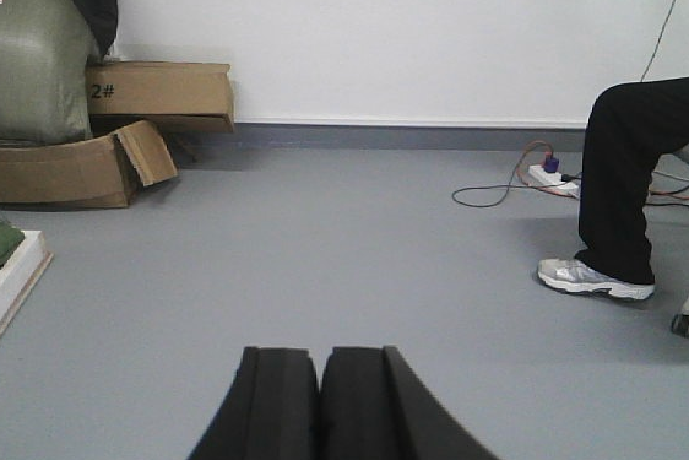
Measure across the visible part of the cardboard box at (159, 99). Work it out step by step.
Actual size: about 25.1 cm
Endpoints: (159, 128), (160, 63)
Size in the image = sqrt((160 - 159)^2 + (128 - 63)^2) = 65 px
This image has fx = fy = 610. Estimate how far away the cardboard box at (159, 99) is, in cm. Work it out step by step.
Depth = focal length * actual size / size in the image = 610 * 25.1 / 65 = 235.6 cm
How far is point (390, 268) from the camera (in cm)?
182.1
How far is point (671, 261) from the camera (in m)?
1.894
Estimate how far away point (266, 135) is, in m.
2.586
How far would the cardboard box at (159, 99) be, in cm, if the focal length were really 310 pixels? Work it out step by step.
Depth = focal length * actual size / size in the image = 310 * 25.1 / 65 = 119.7 cm
